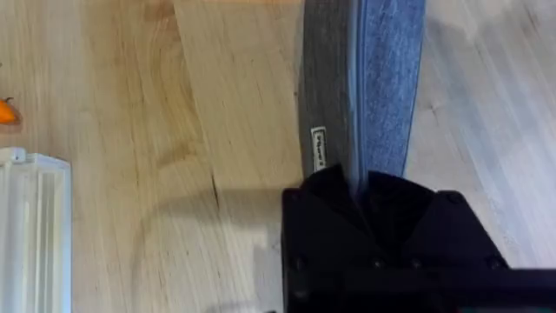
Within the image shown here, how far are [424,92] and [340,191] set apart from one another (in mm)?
203

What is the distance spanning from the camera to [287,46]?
1.007ft

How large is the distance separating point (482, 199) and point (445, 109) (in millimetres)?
85

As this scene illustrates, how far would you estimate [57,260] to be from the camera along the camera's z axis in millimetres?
262

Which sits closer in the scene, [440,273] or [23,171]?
[440,273]

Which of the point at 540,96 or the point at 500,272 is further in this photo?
the point at 540,96

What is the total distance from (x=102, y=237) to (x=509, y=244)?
346 millimetres

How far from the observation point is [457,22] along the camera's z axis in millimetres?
310

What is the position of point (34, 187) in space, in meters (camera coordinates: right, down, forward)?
(-0.195, 0.022, 0.256)

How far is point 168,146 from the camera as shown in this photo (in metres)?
0.289

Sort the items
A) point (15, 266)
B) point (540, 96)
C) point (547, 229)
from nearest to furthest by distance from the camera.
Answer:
point (15, 266), point (547, 229), point (540, 96)

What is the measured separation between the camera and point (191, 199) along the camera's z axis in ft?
0.914

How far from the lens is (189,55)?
30.7cm

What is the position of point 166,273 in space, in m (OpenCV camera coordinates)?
(-0.092, 0.095, 0.266)

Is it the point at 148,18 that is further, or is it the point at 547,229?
the point at 148,18

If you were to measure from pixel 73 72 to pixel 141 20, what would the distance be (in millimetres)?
83

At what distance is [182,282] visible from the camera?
0.264m

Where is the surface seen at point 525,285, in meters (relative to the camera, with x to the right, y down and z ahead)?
(0.071, 0.036, 0.090)

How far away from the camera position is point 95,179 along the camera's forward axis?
285 mm

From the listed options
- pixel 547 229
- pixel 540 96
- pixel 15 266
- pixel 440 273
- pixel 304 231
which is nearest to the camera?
pixel 440 273

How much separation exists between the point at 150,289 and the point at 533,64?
402mm

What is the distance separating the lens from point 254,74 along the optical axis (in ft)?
0.990

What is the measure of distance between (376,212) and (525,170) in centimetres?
23.0
